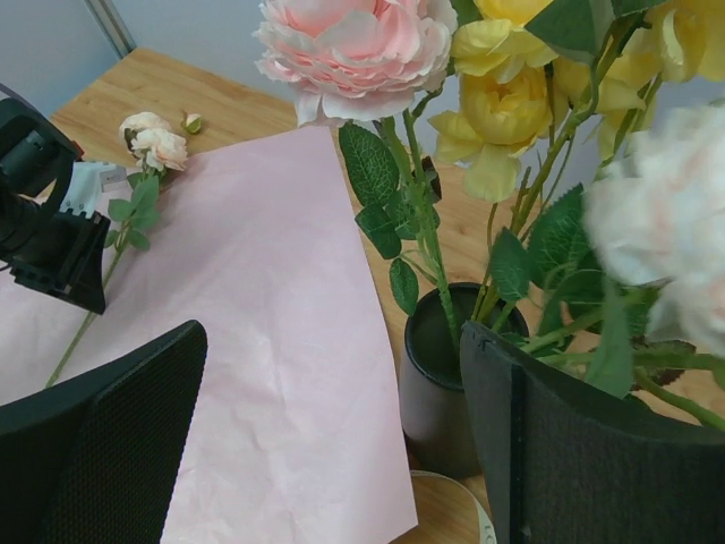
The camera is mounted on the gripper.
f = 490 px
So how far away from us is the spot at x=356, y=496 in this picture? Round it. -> The depth is 44 centimeters.
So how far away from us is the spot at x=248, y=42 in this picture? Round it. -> The depth is 69 centimeters.
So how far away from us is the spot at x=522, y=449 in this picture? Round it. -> The depth is 10 centimeters.
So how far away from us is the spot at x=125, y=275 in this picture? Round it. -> The depth is 60 centimeters.
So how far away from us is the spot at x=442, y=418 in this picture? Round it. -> The depth is 32 centimeters.
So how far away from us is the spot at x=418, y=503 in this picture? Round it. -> The depth is 43 centimeters.
